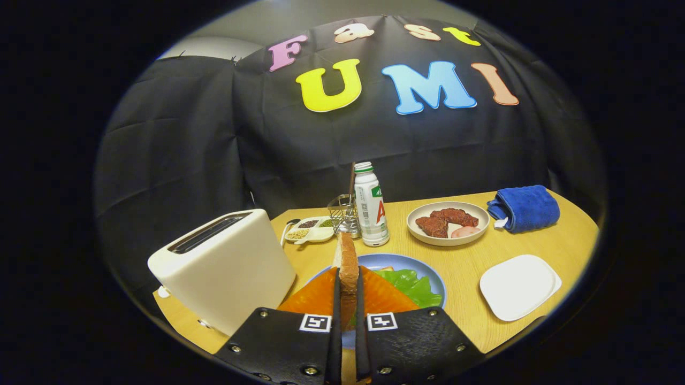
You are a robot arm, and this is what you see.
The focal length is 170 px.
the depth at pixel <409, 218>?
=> It's roughly 41.2 centimetres from the lens.
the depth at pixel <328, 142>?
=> It's roughly 67.5 centimetres from the lens.
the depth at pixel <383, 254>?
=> It's roughly 27.2 centimetres from the lens.
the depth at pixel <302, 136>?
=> It's roughly 69.2 centimetres from the lens.
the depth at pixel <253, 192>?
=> It's roughly 86.0 centimetres from the lens.
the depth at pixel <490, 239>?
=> It's roughly 25.5 centimetres from the lens.
